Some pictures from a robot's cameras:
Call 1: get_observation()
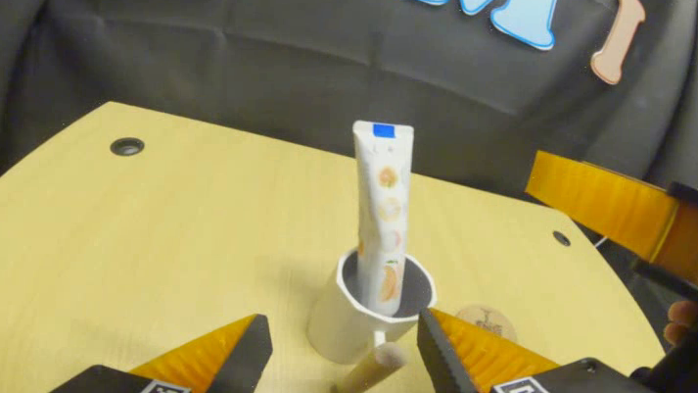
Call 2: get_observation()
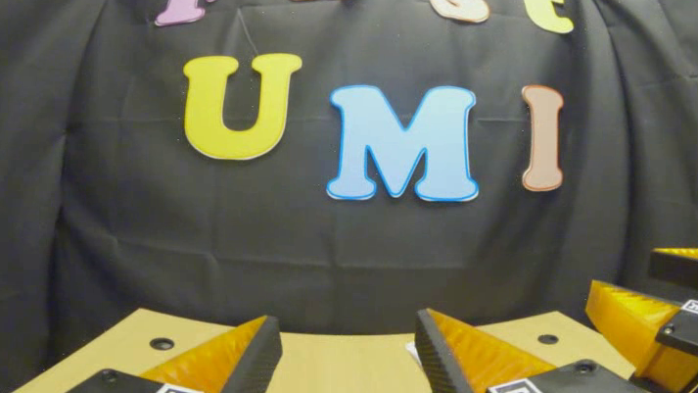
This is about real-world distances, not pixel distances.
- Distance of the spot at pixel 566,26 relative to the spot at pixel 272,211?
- 98.0cm
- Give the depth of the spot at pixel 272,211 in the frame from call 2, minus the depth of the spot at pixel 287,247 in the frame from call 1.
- 29.4cm
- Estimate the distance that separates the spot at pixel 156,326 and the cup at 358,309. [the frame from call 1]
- 17.9cm
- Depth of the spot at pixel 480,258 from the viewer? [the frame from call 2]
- 67.9cm
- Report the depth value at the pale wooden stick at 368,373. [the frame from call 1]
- 18.2cm
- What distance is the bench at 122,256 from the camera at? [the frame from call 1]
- 25.9cm
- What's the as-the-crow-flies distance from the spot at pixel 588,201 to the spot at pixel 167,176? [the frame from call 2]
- 104.4cm
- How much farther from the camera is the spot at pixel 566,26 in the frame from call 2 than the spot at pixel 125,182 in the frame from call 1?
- 25.5cm
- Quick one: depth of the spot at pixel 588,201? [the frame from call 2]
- 63.7cm
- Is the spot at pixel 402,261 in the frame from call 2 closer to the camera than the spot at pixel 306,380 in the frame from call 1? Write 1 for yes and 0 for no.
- 0
